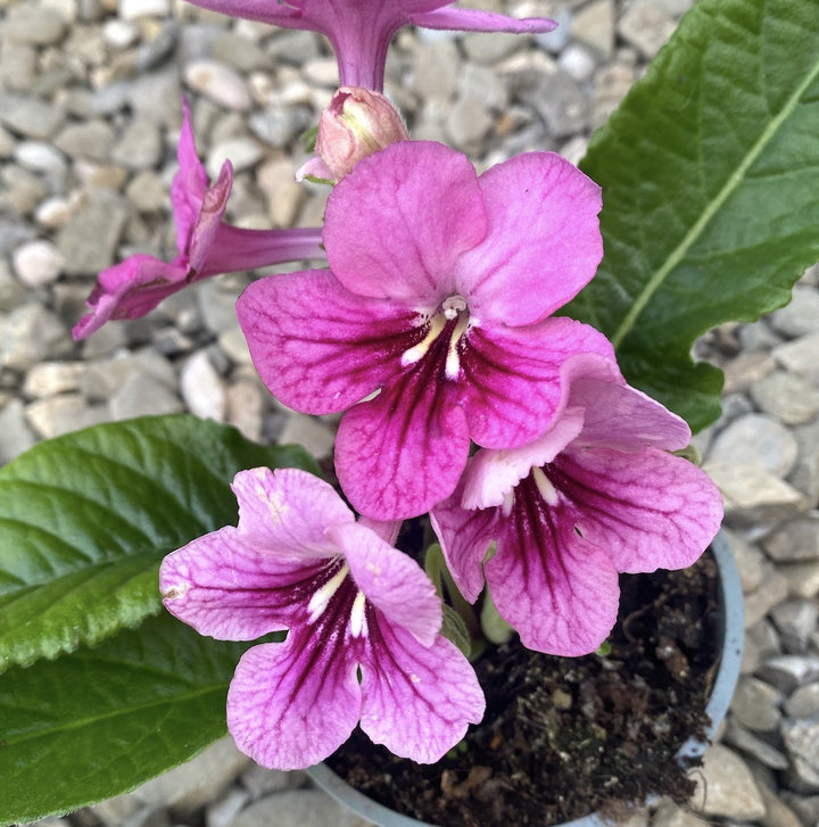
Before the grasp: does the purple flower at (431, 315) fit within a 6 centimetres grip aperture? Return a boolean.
True
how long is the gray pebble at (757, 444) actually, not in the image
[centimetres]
2.1 centimetres or so.
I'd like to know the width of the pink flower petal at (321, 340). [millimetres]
Just about 16 millimetres.
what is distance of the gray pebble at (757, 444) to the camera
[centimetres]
It's roughly 32.7 centimetres from the lens.
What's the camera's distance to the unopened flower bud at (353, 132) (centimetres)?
The camera is 16.1 centimetres from the unopened flower bud at (353, 132).
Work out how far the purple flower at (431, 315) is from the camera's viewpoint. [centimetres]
It's 16.9 centimetres away.
